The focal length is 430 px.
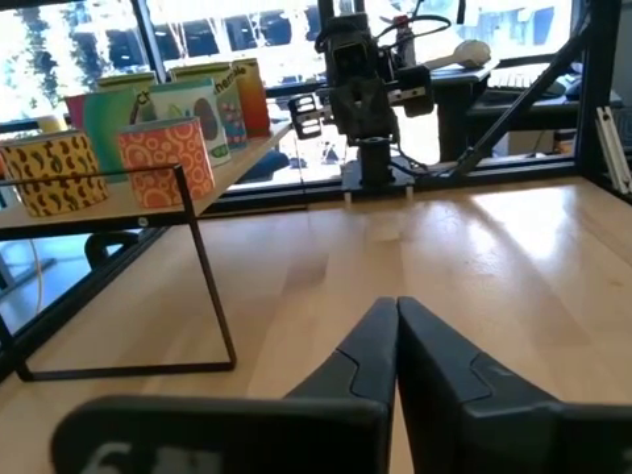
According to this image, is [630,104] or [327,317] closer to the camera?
[327,317]

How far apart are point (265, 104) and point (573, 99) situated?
2.559ft

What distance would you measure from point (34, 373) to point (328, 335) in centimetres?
27.7

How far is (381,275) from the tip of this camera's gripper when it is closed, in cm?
38.0

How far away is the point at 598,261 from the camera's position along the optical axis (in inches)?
17.12

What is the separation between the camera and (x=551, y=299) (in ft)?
1.274

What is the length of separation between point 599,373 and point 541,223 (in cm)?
28.8

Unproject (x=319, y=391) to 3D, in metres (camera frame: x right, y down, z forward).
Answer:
(0.001, 0.022, 0.060)

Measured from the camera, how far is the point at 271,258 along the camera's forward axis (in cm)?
57.6

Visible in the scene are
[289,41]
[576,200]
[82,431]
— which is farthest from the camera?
[289,41]

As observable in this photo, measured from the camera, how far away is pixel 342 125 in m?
0.545

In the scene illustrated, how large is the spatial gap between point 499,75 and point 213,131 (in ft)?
3.221

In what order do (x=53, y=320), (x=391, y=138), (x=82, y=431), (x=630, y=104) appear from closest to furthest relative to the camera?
(x=82, y=431)
(x=53, y=320)
(x=391, y=138)
(x=630, y=104)

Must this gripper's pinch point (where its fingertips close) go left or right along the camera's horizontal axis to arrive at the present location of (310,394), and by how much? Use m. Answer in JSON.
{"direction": "left", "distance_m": 0.021}

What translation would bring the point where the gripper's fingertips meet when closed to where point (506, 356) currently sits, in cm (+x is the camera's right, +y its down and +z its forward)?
(13.5, 7.6, 22.4)

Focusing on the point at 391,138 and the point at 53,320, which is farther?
the point at 391,138

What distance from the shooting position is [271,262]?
0.563 m

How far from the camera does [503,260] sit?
1.548ft

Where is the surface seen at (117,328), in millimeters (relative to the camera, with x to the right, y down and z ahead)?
(-211, 98, 475)

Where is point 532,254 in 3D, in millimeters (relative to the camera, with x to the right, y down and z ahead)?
(250, 20, 470)

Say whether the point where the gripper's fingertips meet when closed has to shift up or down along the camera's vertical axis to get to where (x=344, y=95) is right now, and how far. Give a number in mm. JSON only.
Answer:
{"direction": "up", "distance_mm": 197}

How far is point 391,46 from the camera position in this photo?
582 millimetres

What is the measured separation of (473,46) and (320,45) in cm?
80.2

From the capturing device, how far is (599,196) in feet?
1.941

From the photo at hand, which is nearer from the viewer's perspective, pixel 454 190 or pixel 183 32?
pixel 454 190

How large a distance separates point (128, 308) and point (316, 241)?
249 millimetres

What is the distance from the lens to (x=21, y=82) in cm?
299.9
